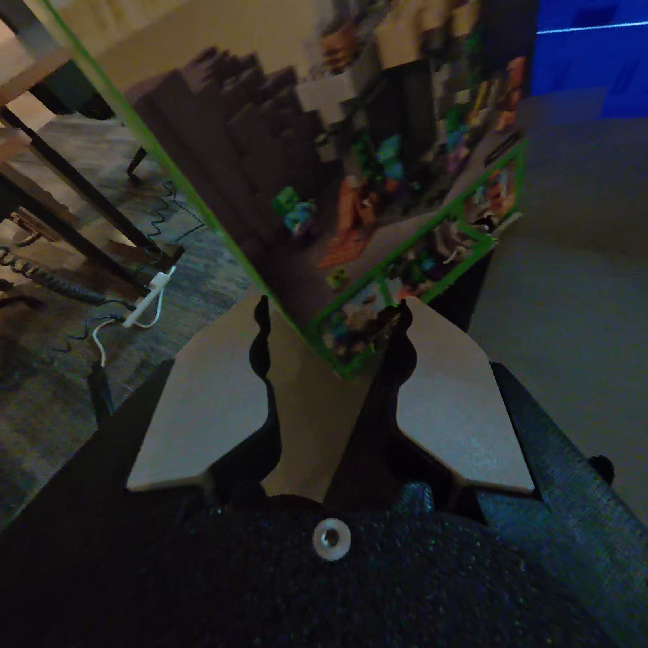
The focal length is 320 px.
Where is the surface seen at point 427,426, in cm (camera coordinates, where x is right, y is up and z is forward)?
(2.4, -2.3, 7.1)

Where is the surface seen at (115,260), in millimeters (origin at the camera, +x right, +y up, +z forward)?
(-1062, 324, 1683)

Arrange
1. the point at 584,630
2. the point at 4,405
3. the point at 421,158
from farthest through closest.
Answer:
the point at 4,405
the point at 421,158
the point at 584,630

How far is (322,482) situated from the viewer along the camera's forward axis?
0.633 ft

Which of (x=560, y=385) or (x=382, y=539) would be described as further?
(x=560, y=385)

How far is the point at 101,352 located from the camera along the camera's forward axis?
53.32 inches

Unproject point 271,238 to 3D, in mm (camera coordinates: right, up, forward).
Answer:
(-23, 38, 142)

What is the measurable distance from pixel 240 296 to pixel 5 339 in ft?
4.146

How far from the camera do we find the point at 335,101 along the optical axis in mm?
125

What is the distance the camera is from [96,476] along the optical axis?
0.207ft

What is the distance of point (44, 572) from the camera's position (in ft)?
0.166

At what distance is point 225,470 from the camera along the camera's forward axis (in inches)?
2.56

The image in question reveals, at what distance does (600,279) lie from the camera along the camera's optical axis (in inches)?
7.92

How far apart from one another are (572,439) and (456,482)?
0.152m

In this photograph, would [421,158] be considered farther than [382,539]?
Yes

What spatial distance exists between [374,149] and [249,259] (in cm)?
7.6

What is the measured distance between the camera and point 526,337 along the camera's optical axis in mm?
198

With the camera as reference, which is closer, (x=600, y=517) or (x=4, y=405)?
(x=600, y=517)

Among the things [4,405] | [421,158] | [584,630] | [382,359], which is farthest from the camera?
[4,405]

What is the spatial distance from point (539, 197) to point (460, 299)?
0.115 m

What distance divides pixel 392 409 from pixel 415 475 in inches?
0.58

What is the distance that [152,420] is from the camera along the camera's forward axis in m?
0.074

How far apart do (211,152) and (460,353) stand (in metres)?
0.107
